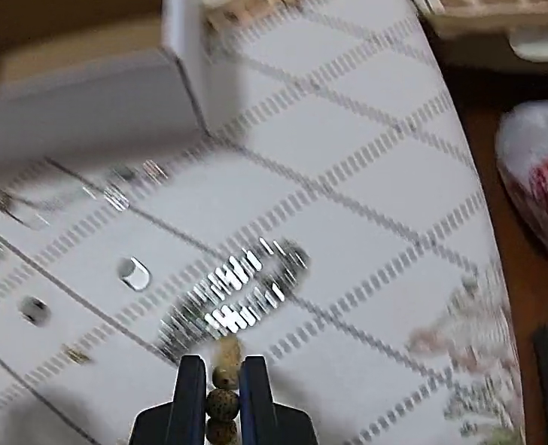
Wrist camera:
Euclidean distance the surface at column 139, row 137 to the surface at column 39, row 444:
7.0 inches
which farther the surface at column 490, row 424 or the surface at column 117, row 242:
the surface at column 117, row 242
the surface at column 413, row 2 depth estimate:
24.4 inches
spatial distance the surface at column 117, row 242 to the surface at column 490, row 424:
8.4 inches
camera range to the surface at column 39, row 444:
7.8 inches
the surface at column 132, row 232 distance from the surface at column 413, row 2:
23.0 inches
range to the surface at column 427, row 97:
10.2 inches
